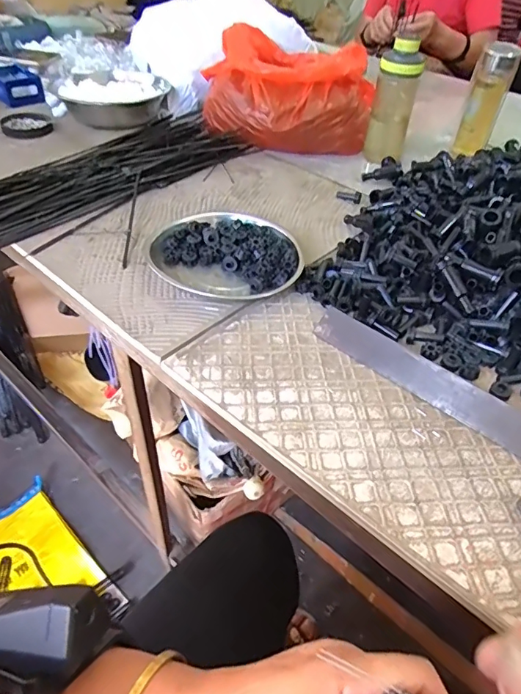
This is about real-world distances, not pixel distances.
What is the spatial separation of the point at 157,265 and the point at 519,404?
43.1 cm

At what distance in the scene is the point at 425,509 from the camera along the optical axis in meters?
0.370

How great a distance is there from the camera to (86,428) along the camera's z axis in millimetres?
1312

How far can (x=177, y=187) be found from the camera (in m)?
0.751

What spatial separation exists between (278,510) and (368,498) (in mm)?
880

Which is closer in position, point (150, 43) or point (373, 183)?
point (373, 183)

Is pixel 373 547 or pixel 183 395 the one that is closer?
pixel 373 547

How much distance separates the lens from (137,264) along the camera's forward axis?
0.590 meters

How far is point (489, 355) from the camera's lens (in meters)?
0.498

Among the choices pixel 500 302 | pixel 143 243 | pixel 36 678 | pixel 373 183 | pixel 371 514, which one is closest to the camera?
pixel 36 678

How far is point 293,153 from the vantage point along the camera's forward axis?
2.865 feet

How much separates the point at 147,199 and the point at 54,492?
0.864m

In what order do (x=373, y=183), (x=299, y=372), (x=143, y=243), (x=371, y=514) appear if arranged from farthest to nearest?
(x=373, y=183) → (x=143, y=243) → (x=299, y=372) → (x=371, y=514)

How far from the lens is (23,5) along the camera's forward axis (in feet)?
4.290

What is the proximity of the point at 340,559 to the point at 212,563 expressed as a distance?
0.719 meters

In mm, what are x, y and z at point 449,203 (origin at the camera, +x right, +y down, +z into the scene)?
(271, -206, 676)

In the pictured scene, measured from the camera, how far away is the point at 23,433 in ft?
4.439

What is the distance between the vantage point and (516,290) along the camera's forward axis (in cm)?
51.5

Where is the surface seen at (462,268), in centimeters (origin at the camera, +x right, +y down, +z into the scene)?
(23.3, -9.0, 54.2)

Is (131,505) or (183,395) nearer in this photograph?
(183,395)

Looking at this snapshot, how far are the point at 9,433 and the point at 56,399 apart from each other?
160mm

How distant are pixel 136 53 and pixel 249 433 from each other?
111.4 centimetres

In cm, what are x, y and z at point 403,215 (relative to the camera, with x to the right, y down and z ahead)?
(20.5, -19.0, 67.8)
